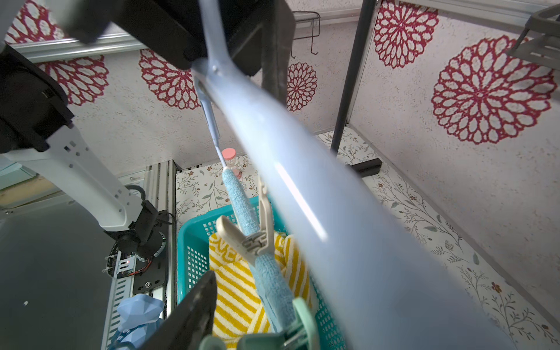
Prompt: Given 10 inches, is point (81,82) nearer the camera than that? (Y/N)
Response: N

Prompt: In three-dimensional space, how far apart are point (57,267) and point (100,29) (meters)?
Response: 0.690 meters

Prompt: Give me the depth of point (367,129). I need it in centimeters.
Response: 79.1 centimeters

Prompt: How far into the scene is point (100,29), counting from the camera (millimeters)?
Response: 72 millimeters

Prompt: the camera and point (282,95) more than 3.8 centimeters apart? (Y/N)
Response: Y

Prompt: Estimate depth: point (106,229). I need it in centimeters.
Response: 38.6 centimeters

